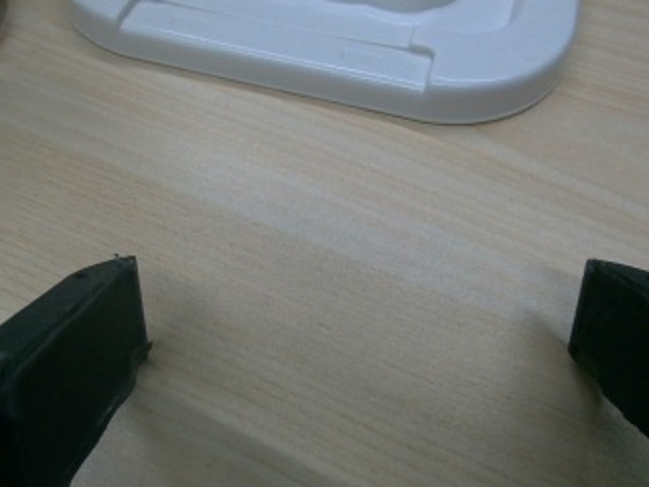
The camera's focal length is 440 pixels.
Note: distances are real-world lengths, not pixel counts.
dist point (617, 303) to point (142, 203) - 10.6 cm.
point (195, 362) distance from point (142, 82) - 8.9 cm.
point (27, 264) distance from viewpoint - 10.6 cm.
